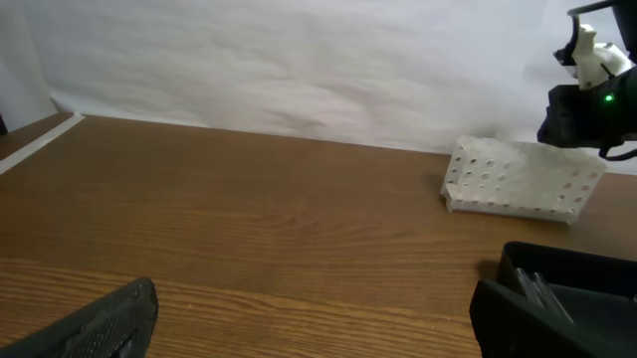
In terms of distance to the camera, between the spot at pixel 513,199 and the white wall at 299,61 the larger belongs to the white wall at 299,61.
In terms of distance to the camera, between the spot at pixel 549,168 and the spot at pixel 493,119 the larger belongs to the spot at pixel 493,119.
In terms of distance to the camera, between the spot at pixel 69,236 and the spot at pixel 28,299 the larger belongs to the spot at pixel 69,236.
